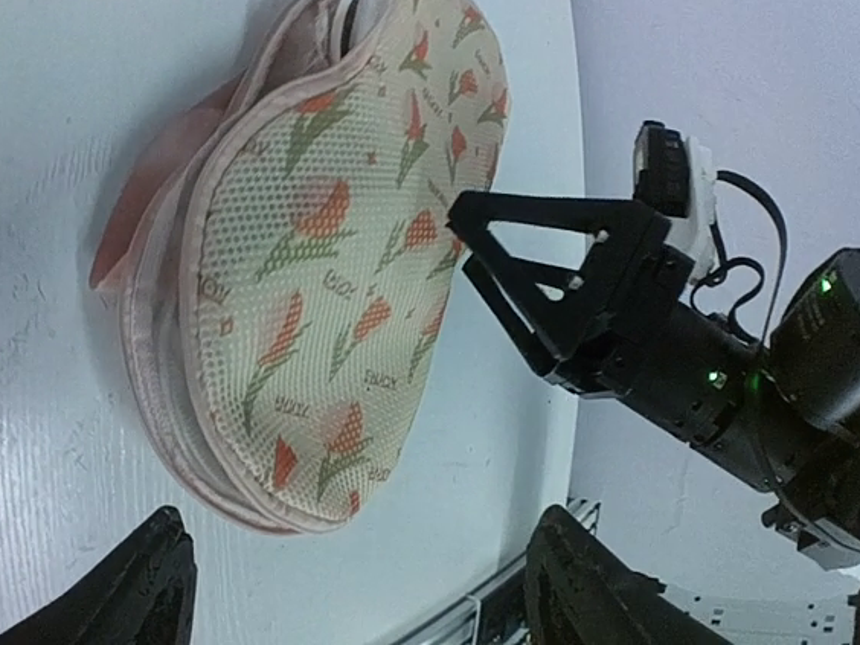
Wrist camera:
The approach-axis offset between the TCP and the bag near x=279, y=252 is 105 millimeters.
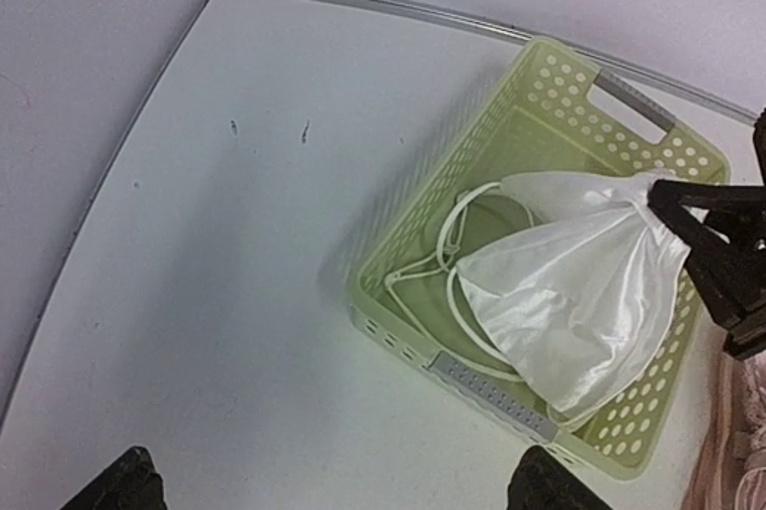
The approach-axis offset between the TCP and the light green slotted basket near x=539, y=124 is 368 millimeters.
